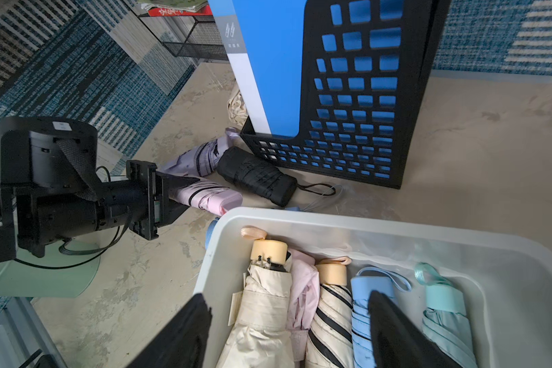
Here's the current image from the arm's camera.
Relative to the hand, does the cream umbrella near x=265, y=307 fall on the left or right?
Left, no doubt.
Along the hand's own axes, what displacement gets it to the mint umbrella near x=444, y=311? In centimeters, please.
The TCP reaches the mint umbrella near x=444, y=311 after a tool-frame translation of 15.8 centimeters right, 13.0 centimeters down and 9.1 centimeters forward.
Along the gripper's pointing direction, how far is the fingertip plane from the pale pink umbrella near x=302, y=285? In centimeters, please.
Still 12.9 centimeters.
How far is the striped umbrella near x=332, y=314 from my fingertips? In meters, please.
roughly 0.207 meters
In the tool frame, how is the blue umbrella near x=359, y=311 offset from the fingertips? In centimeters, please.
Using the gripper's own axes, the move from the fingertips to the blue umbrella near x=359, y=311 is 8.0 centimeters right, 15.8 centimeters down and 10.9 centimeters forward.
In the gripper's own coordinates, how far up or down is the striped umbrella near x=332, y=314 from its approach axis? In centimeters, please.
In the gripper frame, the vertical correction needed to align with the striped umbrella near x=332, y=314 is 16.6 centimeters down.
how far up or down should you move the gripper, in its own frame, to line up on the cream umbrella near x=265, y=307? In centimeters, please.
The TCP, moving up or down in the end effector's frame to center on the cream umbrella near x=265, y=307, needs to go 13.2 centimeters down.
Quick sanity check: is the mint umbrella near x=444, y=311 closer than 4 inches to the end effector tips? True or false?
false
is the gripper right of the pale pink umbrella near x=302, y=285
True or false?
false
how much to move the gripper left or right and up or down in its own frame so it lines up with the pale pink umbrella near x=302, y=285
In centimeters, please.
It's 1.6 centimeters right and 14.3 centimeters down in the gripper's frame.
